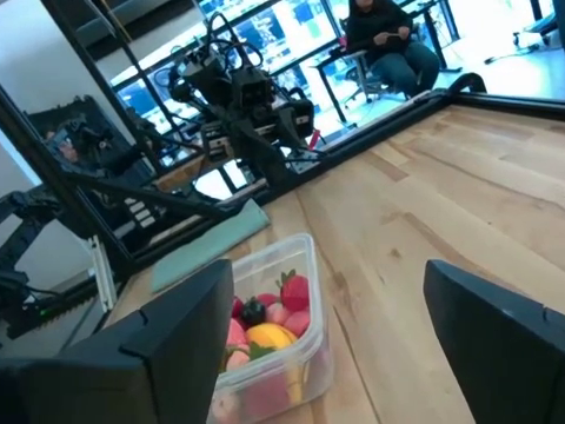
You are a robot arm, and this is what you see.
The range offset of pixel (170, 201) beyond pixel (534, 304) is 0.658 m.
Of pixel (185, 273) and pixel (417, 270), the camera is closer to pixel (417, 270).
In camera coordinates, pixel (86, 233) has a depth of 0.726 m.
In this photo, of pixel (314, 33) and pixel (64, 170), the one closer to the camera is pixel (64, 170).
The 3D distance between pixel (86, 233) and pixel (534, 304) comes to 0.769 m.
